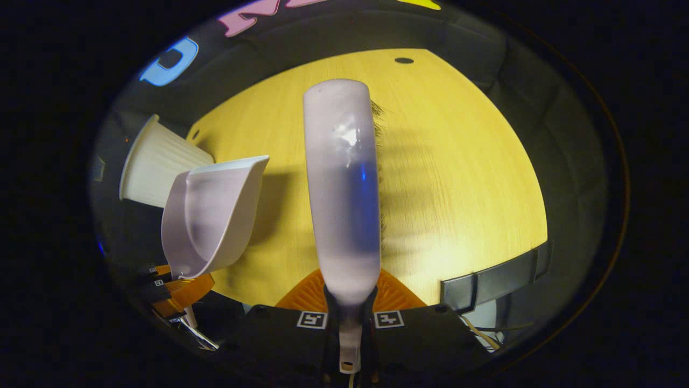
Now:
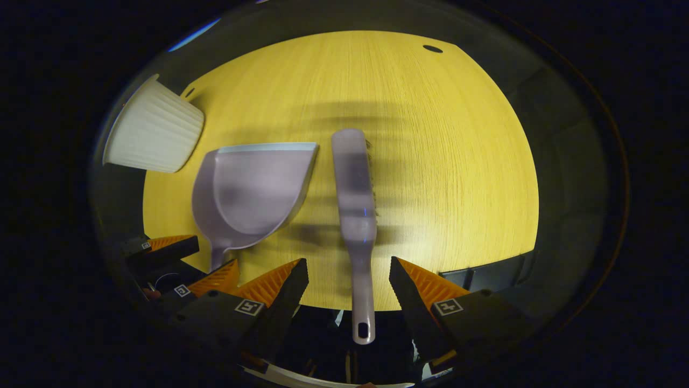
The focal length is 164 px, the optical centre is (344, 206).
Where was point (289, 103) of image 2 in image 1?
[283, 142]
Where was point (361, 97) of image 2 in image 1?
hidden
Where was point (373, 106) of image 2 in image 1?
hidden
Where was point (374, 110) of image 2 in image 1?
hidden
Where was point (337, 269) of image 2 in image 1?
hidden
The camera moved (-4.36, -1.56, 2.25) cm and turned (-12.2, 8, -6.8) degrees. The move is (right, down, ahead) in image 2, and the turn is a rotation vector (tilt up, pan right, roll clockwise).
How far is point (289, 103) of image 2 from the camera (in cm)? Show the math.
Match in image 1: (283, 142)
Lens distortion: too large to triangulate
Depth by eye ≈ 21.6 cm
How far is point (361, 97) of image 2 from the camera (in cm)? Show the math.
Match in image 1: hidden, so can't triangulate
Depth by eye ≈ 20.1 cm
